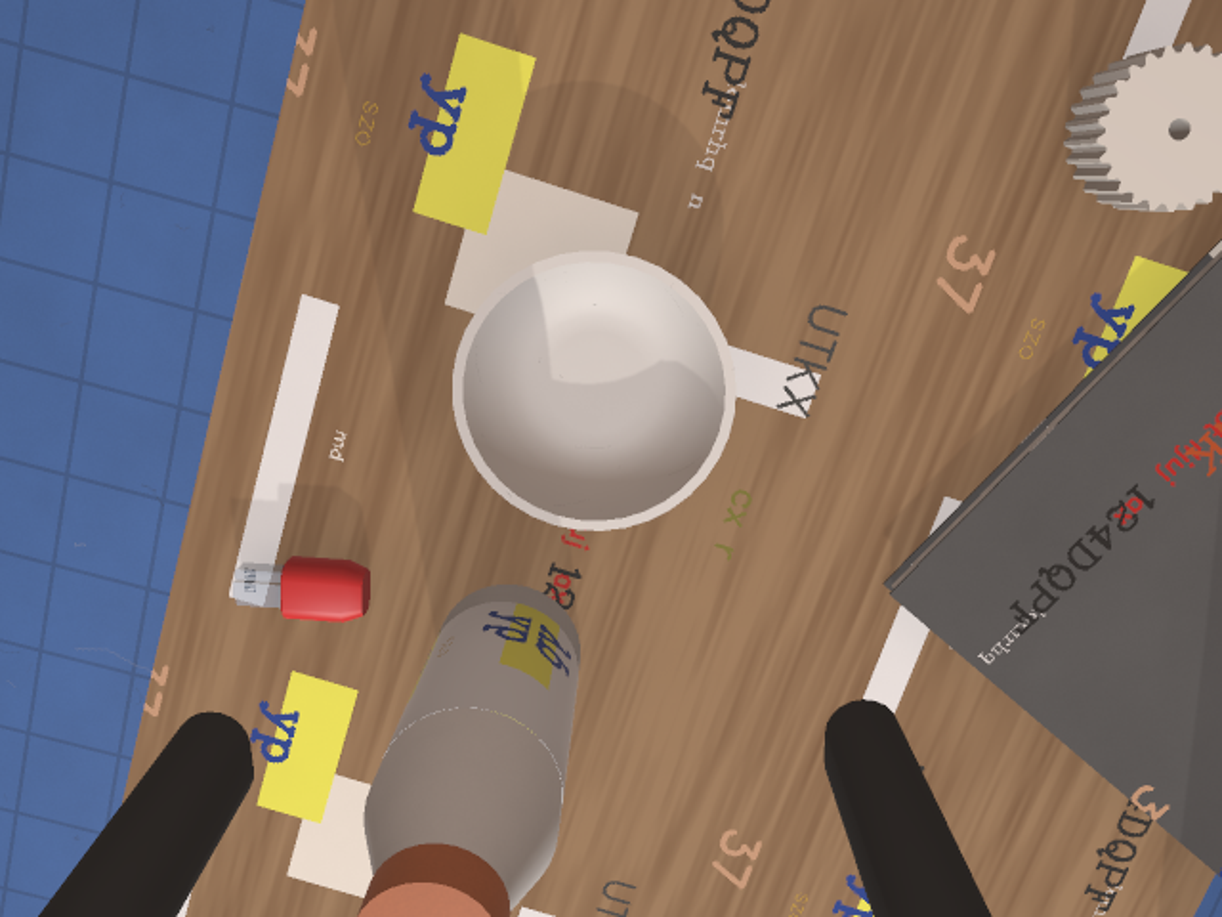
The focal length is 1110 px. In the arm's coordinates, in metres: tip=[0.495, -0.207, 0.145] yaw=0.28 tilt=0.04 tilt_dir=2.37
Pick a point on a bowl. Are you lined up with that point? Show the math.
Bowl: pixel (594, 390)
Spot straight below the gripper: (603, 383)
Gap right in the picture ~ -0.003 m
Gap up in the picture ~ -0.002 m
Picture right, in the arm's axes = (cos(yaw), sin(yaw)) = (cos(0.28), sin(0.28)) = (0.961, 0.276)
Picture up, in the arm's axes = (-sin(yaw), cos(yaw)) = (-0.276, 0.961)
Move = gap right * picture right + gap up * picture up = -0.003 * (0.961, 0.276) + (-0.002) * (-0.276, 0.961) = (-0.002, -0.003) m
New position = tip + move = (0.495, -0.207) + (-0.002, -0.003) = (0.493, -0.210) m
Distance to move = sqrt((-0.002)**2 + (-0.003)**2) = 0.004 m
Lined up (within 0.02 m)? 0.004 < 0.02, so yes
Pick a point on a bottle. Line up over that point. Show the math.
Bottle: pixel (476, 763)
Spot straight below the gripper: (603, 383)
Gap right in the picture ~ -0.027 m
Gap up in the picture ~ -0.067 m
Picture right, in the arm's axes = (cos(yaw), sin(yaw)) = (cos(0.28), sin(0.28)) = (0.961, 0.276)
Picture up, in the arm's axes = (-sin(yaw), cos(yaw)) = (-0.276, 0.961)
Move = gap right * picture right + gap up * picture up = -0.027 * (0.961, 0.276) + (-0.067) * (-0.276, 0.961) = (-0.007, -0.072) m
New position = tip + move = (0.495, -0.207) + (-0.007, -0.072) = (0.488, -0.279) m
Distance to move = sqrt((-0.007)**2 + (-0.072)**2) = 0.072 m
Lined up to begin with (within 0.02 m)? 0.072 >= 0.02, so no
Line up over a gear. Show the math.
Gear: pixel (1152, 130)
Spot straight below the gripper: (603, 383)
Gap right in the picture ~ 0.145 m
Gap up in the picture ~ 0.067 m
Picture right, in the arm's axes = (cos(yaw), sin(yaw)) = (cos(0.28), sin(0.28)) = (0.961, 0.276)
Picture up, in the arm's axes = (-sin(yaw), cos(yaw)) = (-0.276, 0.961)
Move = gap right * picture right + gap up * picture up = 0.145 * (0.961, 0.276) + 0.067 * (-0.276, 0.961) = (0.121, 0.104) m
New position = tip + move = (0.495, -0.207) + (0.121, 0.104) = (0.616, -0.103) m
Distance to move = sqrt(0.121**2 + 0.104**2) = 0.160 m
Lined up to begin with (within 0.02 m)? 0.160 >= 0.02, so no
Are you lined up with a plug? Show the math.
Plug: pixel (306, 587)
Spot straight below the gripper: (603, 383)
Gap right in the picture ~ -0.091 m
Gap up in the picture ~ -0.058 m
Picture right, in the arm's axes = (cos(yaw), sin(yaw)) = (cos(0.28), sin(0.28)) = (0.961, 0.276)
Picture up, in the arm's axes = (-sin(yaw), cos(yaw)) = (-0.276, 0.961)
Move = gap right * picture right + gap up * picture up = -0.091 * (0.961, 0.276) + (-0.058) * (-0.276, 0.961) = (-0.071, -0.081) m
New position = tip + move = (0.495, -0.207) + (-0.071, -0.081) = (0.424, -0.288) m
Distance to move = sqrt((-0.071)**2 + (-0.081)**2) = 0.108 m
Lined up (within 0.02 m)? 0.108 >= 0.02, so no
